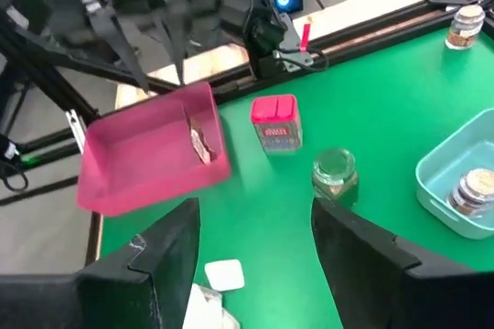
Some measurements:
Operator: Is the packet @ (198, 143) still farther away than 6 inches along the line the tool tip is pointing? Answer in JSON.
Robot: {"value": true}
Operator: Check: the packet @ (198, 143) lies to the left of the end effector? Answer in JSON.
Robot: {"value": true}
